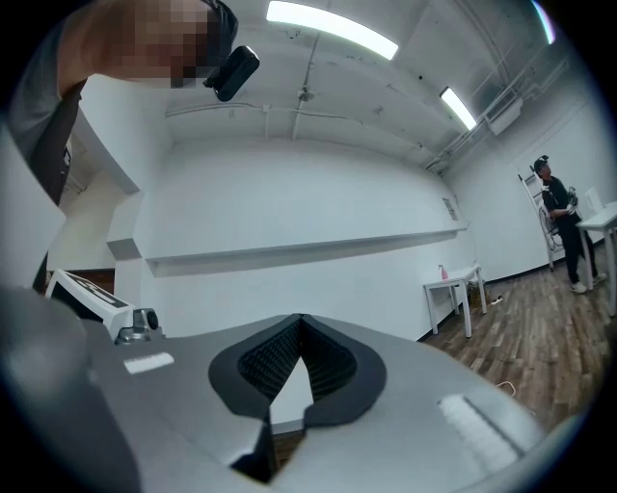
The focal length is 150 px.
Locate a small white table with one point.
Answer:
[467,276]

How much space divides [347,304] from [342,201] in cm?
112.7

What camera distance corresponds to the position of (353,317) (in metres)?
1.357

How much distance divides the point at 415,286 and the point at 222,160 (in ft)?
9.598

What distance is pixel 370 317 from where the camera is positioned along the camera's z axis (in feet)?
4.578

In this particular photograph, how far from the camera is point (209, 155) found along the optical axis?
1.411 metres

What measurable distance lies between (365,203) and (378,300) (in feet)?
3.815

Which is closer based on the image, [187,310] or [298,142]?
[187,310]

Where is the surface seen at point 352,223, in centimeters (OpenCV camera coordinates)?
(49.4, -22.3, 154.2)

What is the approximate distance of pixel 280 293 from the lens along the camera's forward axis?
1.286 meters

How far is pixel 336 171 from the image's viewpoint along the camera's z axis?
1.772m

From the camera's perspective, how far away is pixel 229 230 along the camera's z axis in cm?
120.3

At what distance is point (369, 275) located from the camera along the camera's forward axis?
1.564 metres

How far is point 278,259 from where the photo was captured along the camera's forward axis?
1387 millimetres

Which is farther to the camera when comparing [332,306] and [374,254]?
[374,254]

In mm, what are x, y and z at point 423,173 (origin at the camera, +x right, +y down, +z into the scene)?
(2608, -1579, 2564)

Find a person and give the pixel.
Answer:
(560, 222)

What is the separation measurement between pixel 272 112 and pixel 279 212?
133.3cm

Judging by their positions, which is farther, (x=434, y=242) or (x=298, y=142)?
(x=434, y=242)
